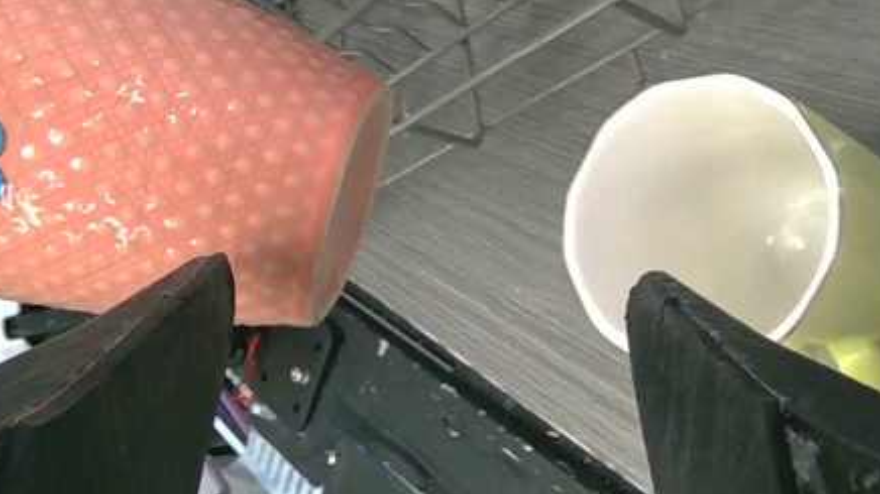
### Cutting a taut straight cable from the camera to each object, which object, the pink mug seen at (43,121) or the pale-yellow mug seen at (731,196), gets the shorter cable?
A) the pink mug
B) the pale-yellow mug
A

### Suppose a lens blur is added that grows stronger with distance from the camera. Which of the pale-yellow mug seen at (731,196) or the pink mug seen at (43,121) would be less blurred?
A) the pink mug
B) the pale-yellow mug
A

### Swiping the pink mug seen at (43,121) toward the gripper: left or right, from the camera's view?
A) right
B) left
A

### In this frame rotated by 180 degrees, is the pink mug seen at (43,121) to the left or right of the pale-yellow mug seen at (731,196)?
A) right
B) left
A

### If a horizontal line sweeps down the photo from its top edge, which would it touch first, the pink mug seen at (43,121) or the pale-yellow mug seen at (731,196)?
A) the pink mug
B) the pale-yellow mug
A

